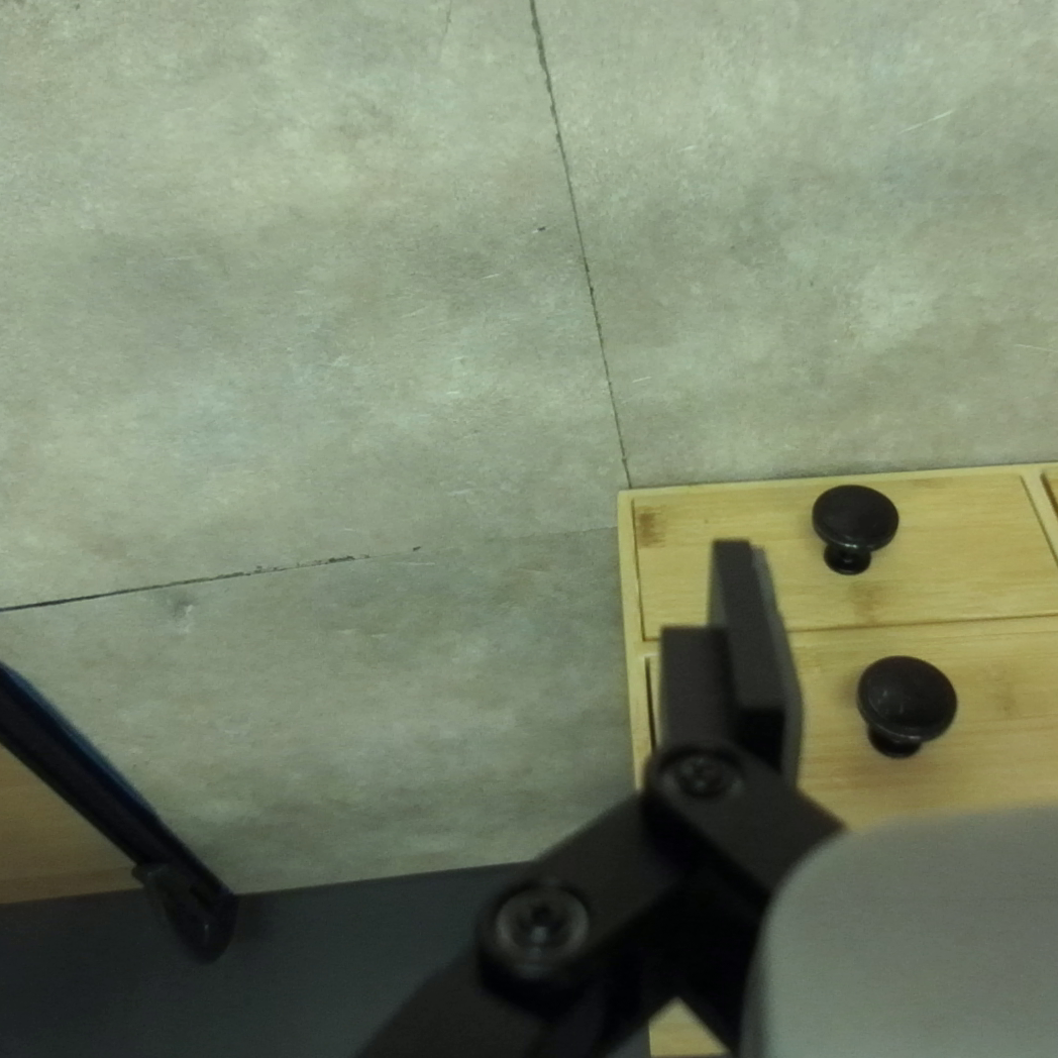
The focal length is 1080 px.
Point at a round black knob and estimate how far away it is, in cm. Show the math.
Location: (906, 695)
Opposite edges: (864, 719), (952, 685)
Span in the image = √((952 - 864)² + (719 - 685)²) = 94 px
Real span ≈ 3.1 cm
Distance = focal length × real span / span in the image = 1080 × 3.1 / 94 = 35.6 cm
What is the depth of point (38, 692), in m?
0.53
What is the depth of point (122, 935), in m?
0.72
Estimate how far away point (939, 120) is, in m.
0.33
